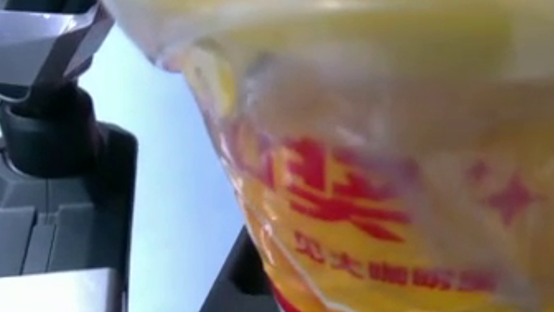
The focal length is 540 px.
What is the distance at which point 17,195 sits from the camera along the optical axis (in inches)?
19.76

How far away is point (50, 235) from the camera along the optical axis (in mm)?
472

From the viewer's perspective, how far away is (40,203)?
0.494m

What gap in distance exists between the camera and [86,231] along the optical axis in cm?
47.6

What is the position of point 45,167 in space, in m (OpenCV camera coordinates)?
(-0.198, 0.010, 0.506)

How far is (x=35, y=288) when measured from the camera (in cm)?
43.9

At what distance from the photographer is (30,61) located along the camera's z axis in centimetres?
43.3

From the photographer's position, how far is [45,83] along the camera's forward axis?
1.482 feet

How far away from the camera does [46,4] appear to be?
420mm

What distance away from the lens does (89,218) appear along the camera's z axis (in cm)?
48.5

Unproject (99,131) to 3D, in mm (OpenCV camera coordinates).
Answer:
(-168, -24, 552)
